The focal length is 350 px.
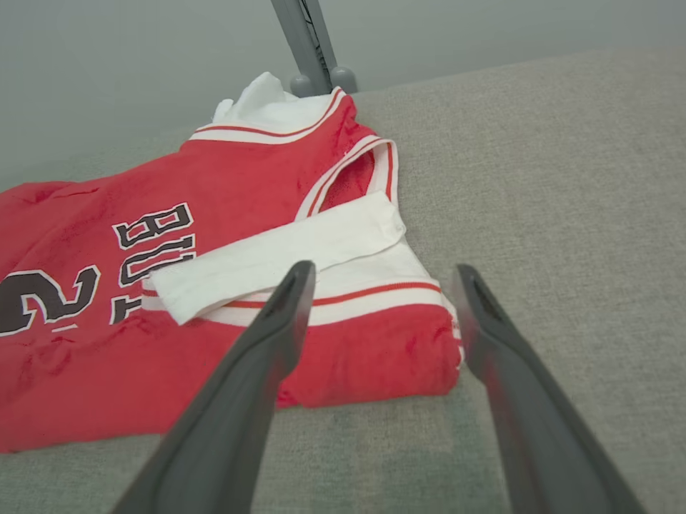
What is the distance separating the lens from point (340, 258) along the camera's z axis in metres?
0.191

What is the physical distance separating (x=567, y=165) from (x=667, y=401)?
0.142m

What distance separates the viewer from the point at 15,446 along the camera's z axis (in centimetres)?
20.2

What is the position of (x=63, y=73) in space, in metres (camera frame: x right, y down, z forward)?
(-0.463, -0.305, 0.610)

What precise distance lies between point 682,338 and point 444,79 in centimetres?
26.6

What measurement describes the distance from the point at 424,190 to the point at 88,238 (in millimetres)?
240

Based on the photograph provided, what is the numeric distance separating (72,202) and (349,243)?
0.253 m

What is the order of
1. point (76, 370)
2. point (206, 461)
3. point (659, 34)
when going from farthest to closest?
1. point (659, 34)
2. point (76, 370)
3. point (206, 461)

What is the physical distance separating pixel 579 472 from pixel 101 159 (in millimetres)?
450

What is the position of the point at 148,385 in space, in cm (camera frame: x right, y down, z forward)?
(-9.8, 6.5, 18.8)

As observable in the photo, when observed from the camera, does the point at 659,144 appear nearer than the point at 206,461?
No

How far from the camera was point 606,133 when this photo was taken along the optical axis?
21.0cm

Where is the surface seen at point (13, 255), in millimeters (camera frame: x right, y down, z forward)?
(-243, -1, 278)

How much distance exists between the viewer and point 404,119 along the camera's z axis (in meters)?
0.275

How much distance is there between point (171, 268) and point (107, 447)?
0.098m

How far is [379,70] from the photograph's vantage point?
56.5cm

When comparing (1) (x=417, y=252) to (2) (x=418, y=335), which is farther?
(1) (x=417, y=252)

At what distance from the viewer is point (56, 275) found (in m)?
0.263

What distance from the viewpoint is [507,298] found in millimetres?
170

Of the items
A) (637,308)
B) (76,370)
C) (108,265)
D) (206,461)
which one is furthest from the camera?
(108,265)

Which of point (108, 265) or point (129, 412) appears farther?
point (108, 265)

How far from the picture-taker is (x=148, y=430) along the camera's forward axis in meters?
0.181

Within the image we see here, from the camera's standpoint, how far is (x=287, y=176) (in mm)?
256
